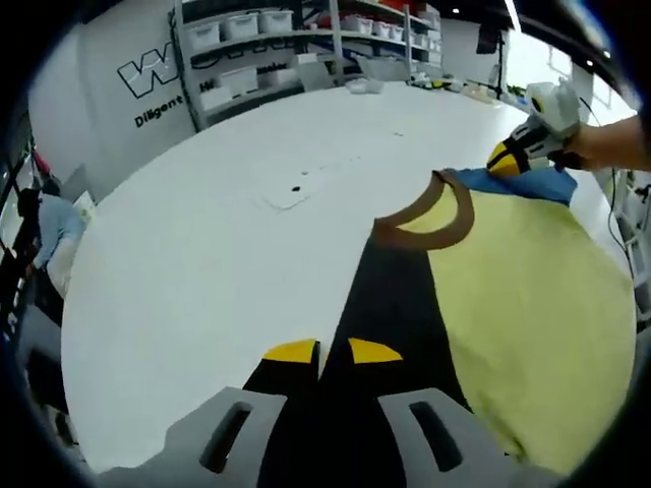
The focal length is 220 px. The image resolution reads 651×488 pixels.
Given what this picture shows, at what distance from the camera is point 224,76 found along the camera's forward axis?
4.215 feet

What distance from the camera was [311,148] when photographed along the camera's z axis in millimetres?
320

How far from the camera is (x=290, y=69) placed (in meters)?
1.517

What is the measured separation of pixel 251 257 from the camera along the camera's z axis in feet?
0.599

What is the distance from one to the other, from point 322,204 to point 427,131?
30.5 cm

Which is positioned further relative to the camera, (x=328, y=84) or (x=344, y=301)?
(x=328, y=84)

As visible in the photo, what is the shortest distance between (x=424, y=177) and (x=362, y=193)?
0.293 feet

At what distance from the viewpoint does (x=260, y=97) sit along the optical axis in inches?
70.43

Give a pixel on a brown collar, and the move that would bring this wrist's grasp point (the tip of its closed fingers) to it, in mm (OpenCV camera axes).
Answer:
[427,212], offset (99, -80, 72)

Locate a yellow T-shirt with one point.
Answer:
[529, 294]

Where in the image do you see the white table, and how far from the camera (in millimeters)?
[203,254], 191 millimeters

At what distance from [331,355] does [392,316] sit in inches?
1.78

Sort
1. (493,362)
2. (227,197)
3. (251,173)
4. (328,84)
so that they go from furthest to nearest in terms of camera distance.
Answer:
(328,84) > (251,173) > (227,197) > (493,362)

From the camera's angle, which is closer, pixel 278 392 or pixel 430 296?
pixel 278 392

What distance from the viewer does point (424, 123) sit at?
1.285 feet

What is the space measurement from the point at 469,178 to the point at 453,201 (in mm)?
70

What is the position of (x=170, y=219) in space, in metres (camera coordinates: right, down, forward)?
(-0.223, -0.034, 0.242)

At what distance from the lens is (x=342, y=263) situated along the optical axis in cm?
17.0

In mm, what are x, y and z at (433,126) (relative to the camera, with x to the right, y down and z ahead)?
(227, -254, 381)

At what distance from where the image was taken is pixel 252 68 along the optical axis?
1.428m
